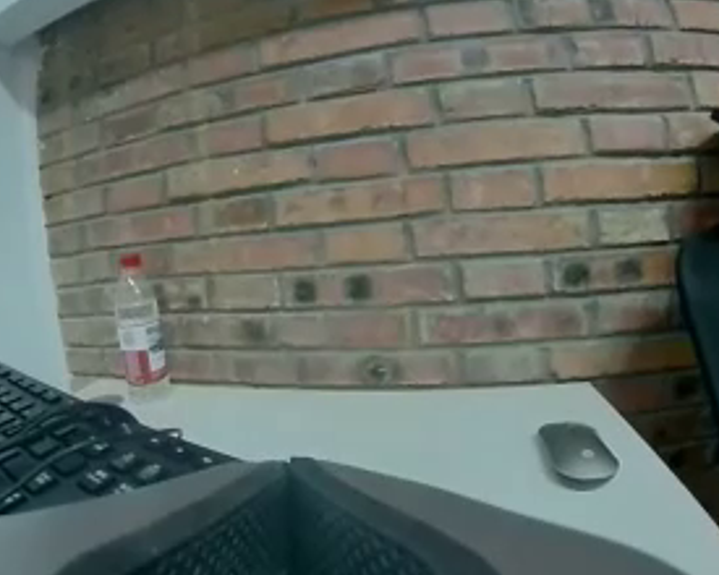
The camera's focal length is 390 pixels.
<question>How far is the surface at (576, 14) to the keyboard seen at (22, 414)? Answer in m. Reply in plain English.</question>
<answer>The 3D distance between the surface at (576, 14) and the keyboard seen at (22, 414) comes to 0.774 metres.</answer>
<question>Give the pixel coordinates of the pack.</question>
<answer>I can't tell, because I don't see any pack.</answer>
